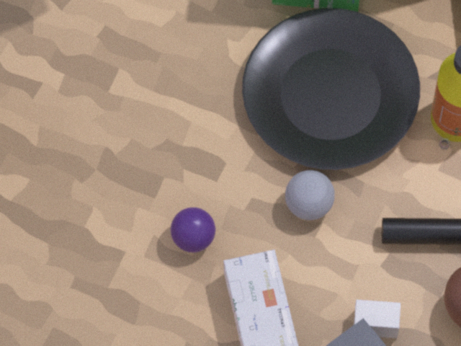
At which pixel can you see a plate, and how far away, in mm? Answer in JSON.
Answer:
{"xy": [330, 89], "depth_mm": 1887}

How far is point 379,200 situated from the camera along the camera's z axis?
72.64 inches

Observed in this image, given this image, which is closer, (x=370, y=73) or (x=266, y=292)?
(x=266, y=292)

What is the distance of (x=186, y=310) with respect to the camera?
71.10 inches

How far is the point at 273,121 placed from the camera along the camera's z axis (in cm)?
186.6

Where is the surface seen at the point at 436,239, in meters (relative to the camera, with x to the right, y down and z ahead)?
(0.193, 0.063, 1.808)

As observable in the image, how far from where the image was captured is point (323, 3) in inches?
75.32

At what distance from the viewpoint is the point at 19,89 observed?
189.7 centimetres

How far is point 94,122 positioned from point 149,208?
106 millimetres

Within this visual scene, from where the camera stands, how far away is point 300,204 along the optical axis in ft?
5.916

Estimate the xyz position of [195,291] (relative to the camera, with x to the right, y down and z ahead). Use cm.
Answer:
(-3.3, 11.2, 181.3)

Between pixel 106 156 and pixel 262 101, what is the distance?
6.34 inches

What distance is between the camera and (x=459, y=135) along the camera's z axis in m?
1.853

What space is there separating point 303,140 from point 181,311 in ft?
0.678

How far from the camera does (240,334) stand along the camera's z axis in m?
1.757

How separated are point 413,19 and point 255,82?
17.6 centimetres

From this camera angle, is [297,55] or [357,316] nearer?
[357,316]

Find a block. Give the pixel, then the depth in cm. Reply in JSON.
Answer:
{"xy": [379, 316], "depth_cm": 176.7}
